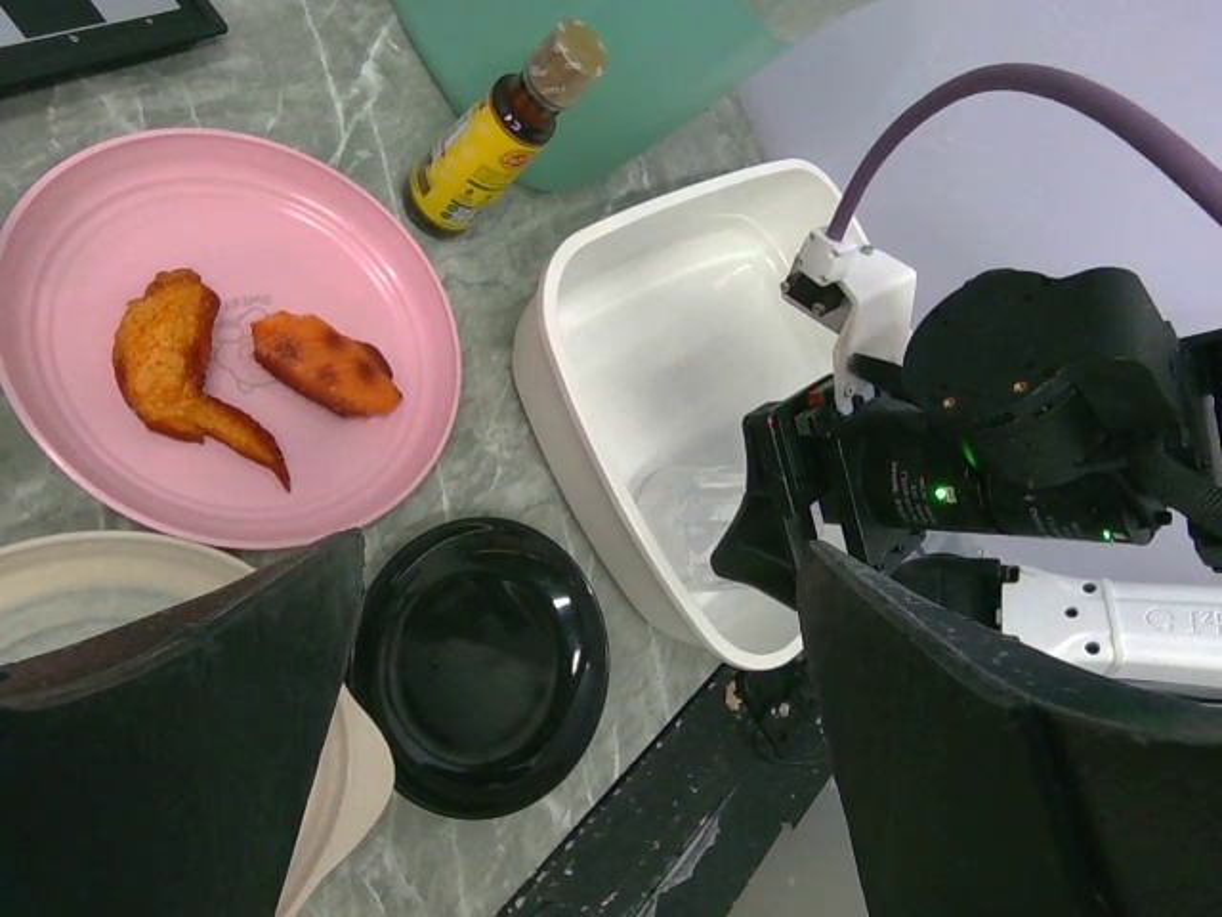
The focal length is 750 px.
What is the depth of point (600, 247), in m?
0.436
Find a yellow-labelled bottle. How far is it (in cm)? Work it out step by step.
Location: (485, 151)
Edges: (477, 101), (534, 155)
Span in pixels = sqrt((534 - 477)**2 + (155 - 101)**2) = 79 px
Real span ~ 3.6 cm
Distance = focal length * real span / span in pixels = 750 * 3.6 / 79 = 34.2 cm
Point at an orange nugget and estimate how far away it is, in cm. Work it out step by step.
Location: (329, 367)
Edges: (253, 327), (399, 402)
Span in pixels = sqrt((399 - 253)**2 + (402 - 327)**2) = 164 px
Real span ~ 7.6 cm
Distance = focal length * real span / span in pixels = 750 * 7.6 / 164 = 34.8 cm
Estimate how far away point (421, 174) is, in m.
0.410
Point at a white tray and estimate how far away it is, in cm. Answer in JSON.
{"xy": [659, 333], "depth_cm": 54.2}
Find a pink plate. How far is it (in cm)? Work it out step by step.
Location: (273, 228)
Edges: (230, 134), (230, 545)
Span in pixels = 545 - 134 = 411 px
Real span ~ 19.5 cm
Distance = focal length * real span / span in pixels = 750 * 19.5 / 411 = 35.6 cm
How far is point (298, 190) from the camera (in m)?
0.377
